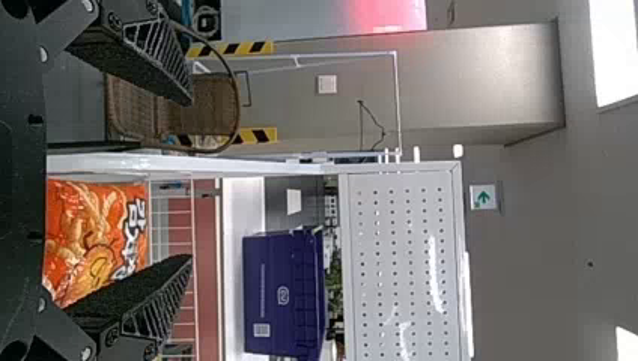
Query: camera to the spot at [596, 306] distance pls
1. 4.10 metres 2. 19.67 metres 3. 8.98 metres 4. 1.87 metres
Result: 4
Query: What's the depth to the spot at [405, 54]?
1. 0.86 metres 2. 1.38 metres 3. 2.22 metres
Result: 3
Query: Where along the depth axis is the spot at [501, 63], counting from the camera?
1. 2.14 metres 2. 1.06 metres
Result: 1
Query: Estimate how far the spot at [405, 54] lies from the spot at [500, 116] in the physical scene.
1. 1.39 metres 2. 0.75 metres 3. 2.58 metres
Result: 2
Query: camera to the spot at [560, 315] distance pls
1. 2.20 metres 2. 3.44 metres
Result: 1
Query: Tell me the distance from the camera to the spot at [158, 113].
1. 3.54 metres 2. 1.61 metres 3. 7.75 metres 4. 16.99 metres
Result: 2
